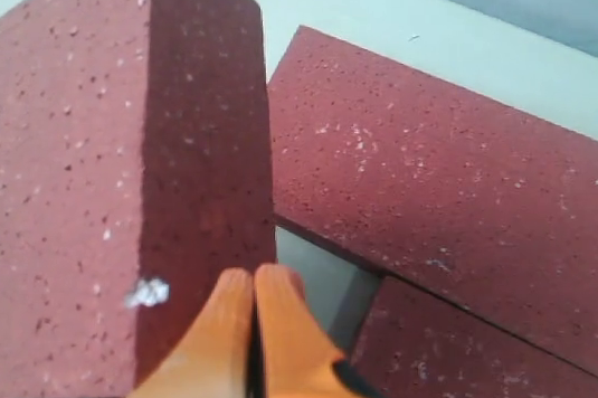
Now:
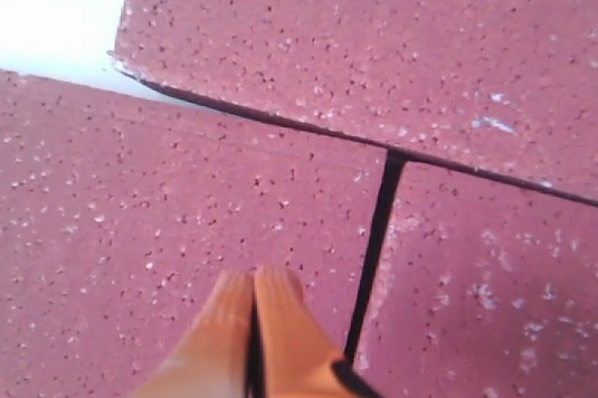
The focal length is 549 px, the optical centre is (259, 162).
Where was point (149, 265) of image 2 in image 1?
hidden
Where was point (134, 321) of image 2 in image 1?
hidden
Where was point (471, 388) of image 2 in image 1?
out of view
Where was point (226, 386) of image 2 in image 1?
on the gripper
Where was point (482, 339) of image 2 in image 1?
out of view
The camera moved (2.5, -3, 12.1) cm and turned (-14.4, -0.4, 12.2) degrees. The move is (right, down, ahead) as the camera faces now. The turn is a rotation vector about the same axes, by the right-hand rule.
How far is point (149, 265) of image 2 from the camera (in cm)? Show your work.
Match in image 1: hidden, so can't triangulate
Depth by eye ≈ 19.5 cm
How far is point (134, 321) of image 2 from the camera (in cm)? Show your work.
Match in image 1: hidden, so can't triangulate
Depth by eye ≈ 19.6 cm
